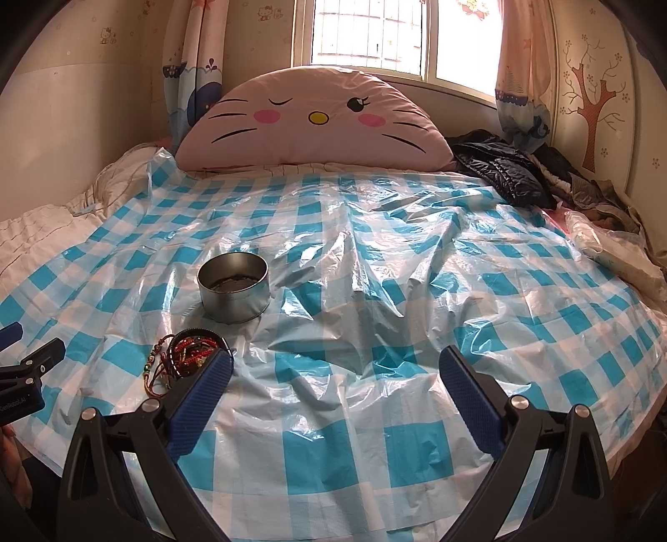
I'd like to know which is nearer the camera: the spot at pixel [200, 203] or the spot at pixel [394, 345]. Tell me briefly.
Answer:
Going with the spot at pixel [394, 345].
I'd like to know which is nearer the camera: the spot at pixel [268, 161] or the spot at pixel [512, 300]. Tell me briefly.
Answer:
Going with the spot at pixel [512, 300].
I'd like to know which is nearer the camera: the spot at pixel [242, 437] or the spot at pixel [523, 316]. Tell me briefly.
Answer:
Going with the spot at pixel [242, 437].
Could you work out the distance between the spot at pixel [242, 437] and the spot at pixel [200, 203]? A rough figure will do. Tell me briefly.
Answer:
About 690 millimetres.
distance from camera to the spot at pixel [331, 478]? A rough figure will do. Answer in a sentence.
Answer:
I'd say 144 millimetres.
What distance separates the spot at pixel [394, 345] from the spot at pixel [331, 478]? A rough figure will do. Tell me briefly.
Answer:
Best guess: 166 millimetres.
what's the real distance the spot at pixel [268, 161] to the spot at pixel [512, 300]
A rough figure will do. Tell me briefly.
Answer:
Somewhere around 903 millimetres.
